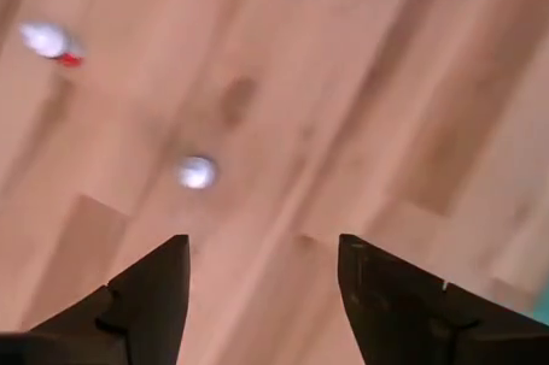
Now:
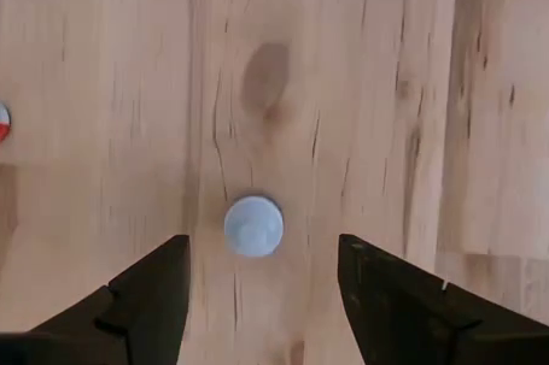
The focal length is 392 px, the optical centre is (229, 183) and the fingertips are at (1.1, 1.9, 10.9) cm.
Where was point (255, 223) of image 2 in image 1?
[197, 170]
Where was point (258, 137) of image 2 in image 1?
[218, 128]
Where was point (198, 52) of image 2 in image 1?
[205, 64]
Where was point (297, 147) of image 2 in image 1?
[237, 142]
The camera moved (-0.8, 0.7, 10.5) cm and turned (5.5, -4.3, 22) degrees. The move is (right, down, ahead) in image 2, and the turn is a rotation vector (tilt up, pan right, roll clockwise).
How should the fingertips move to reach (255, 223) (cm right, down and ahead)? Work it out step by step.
Same point in image 1: (197, 170)
Lens distortion: small, but the parallax is too slight for a reliable depth
Depth by eye ≈ 10.8 cm
Right of the camera = (x - centre x) × depth / focal length = (255 - 229) × 10.8 / 392 = 0.7 cm
Down from the camera = (y - centre y) × depth / focal length = (223 - 183) × 10.8 / 392 = 1.1 cm
Offset = (right, down, depth) - fingertips = (0.7, 1.1, 10.8) - (1.1, 1.9, 10.9) = (-0.4, -0.8, -0.1) cm
Between the fingers? yes
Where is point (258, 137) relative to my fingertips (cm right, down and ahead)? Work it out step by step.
Same point in image 1: (218, 128)
Lens distortion: small
Corrected for the turn = (218, 128) rotated by (-5.5, 4.3, -22) degrees = (234, 168)
Parallax in y = 168 - 137 = 31 px
Pixels from centre = 168 - 183 = -15 px
Depth = (focal length × move down - pixels from centre × move ahead) / parallax = (392 × 0.7 - (-15) × 10.5) / 31 = (274.4 - (-157.5)) / 31 = 431.9 / 31 = 13.9 cm
Right of the camera = (x - centre x) × depth / focal length = (258 - 229) × 13.9 / 392 = 1.0 cm
Down from the camera = (y - centre y) × depth / focal length = (137 - 183) × 13.9 / 392 = -1.6 cm
Offset = (right, down, depth) - fingertips = (1.0, -1.6, 13.9) - (1.1, 1.9, 10.9) = (-0.1, -3.5, 3.0) cm
Between the fingers? no
